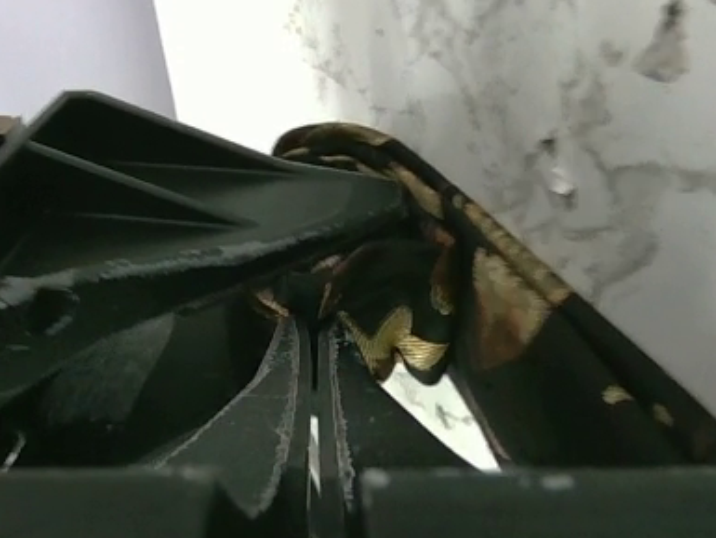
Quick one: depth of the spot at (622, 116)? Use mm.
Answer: Looks like 99 millimeters.
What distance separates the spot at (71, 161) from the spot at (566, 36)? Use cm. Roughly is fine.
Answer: Estimated: 10 centimeters.
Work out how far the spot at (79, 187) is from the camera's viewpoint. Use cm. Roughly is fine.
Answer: I'd say 15 centimeters.
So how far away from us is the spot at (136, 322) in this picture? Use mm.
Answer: About 131 millimeters.
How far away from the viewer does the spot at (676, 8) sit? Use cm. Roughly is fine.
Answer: Estimated at 9 centimeters.
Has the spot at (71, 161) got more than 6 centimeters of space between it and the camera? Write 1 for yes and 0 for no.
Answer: 1
